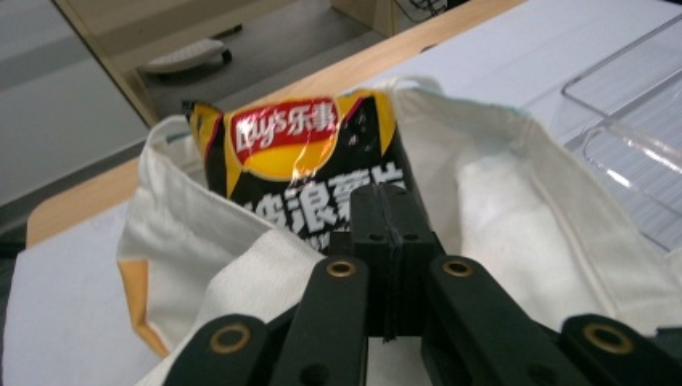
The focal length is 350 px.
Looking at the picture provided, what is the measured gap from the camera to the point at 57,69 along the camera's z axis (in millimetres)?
1077

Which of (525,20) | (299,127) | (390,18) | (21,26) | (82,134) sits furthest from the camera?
(390,18)

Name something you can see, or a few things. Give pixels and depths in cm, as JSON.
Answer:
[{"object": "chip bag", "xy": [296, 153], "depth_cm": 17.3}]

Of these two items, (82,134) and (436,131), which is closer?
(436,131)

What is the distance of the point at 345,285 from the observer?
0.215 feet

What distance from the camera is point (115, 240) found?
331 mm

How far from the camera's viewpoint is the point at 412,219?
0.09 m

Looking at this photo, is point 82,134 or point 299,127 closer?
point 299,127

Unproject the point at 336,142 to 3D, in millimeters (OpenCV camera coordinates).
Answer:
(-1, -25, 176)

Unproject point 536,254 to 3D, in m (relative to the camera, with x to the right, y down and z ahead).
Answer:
(0.102, 0.032, 0.179)

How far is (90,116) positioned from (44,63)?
0.665ft

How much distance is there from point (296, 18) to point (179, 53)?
69.7 cm

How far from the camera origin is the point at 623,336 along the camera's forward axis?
0.06m

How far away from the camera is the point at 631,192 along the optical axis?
0.28 m

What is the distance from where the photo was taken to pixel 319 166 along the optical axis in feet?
0.56

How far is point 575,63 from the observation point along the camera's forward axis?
0.39 meters

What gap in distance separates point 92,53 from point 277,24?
108.3 cm

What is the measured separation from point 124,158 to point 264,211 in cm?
142.4
